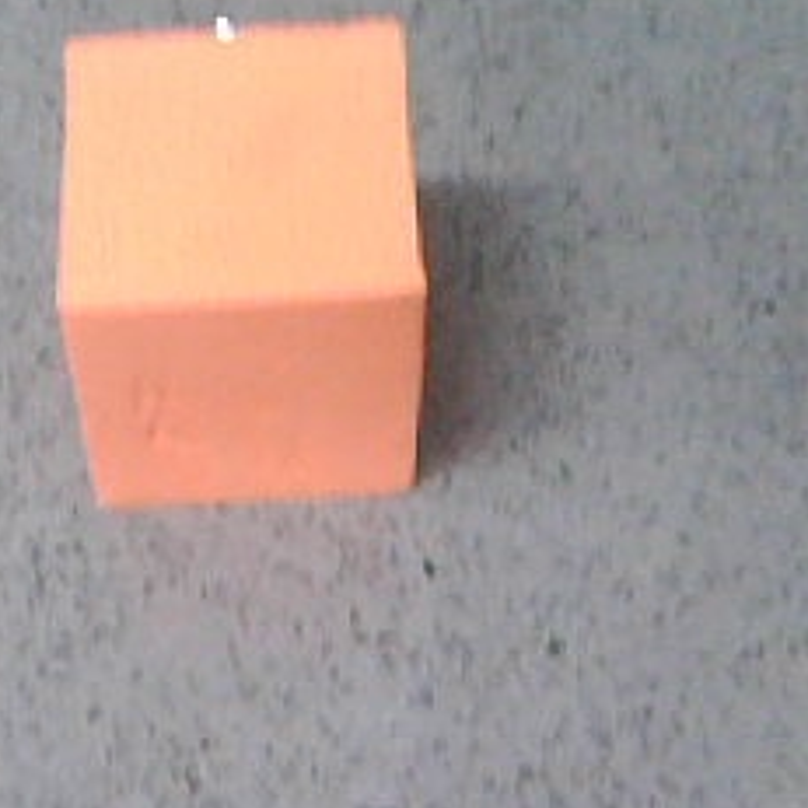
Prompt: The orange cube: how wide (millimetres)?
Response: 58

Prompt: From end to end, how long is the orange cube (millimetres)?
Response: 84

